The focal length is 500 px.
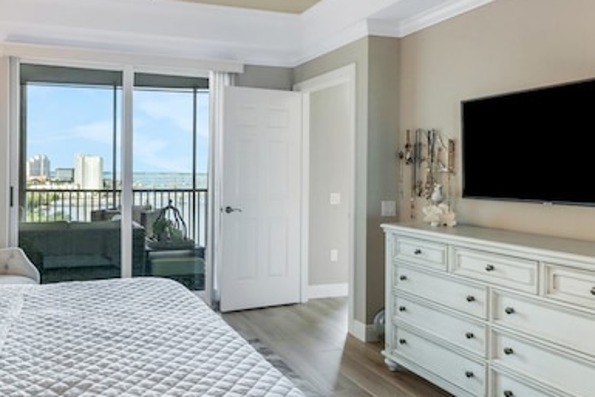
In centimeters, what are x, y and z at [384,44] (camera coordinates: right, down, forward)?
(66, -122, 409)

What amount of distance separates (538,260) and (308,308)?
9.10ft

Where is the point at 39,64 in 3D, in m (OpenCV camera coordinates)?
(-2.28, -1.19, 4.14)

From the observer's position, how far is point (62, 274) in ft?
14.3

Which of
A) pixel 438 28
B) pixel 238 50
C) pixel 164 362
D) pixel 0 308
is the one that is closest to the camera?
pixel 164 362

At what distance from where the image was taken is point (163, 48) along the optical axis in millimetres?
4449

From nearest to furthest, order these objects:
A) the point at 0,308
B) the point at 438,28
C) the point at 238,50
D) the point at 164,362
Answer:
the point at 164,362, the point at 0,308, the point at 438,28, the point at 238,50

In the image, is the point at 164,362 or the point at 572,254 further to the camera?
the point at 572,254

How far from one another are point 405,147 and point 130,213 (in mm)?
2479

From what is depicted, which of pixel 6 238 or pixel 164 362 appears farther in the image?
pixel 6 238

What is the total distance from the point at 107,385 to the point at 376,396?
203cm

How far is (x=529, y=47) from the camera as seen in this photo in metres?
3.16

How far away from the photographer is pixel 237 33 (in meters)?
4.57

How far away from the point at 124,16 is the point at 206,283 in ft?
8.58

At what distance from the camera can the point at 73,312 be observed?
7.04 feet

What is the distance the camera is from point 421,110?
13.1ft

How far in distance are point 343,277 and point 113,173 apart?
2711mm

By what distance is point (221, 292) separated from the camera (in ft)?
15.5

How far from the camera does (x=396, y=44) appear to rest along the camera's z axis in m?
4.15

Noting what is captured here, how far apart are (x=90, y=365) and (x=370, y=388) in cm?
205

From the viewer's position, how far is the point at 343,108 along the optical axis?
5523 millimetres

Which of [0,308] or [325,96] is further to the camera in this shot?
[325,96]

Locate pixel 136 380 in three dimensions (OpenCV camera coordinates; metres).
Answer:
(-0.50, 0.56, 1.50)
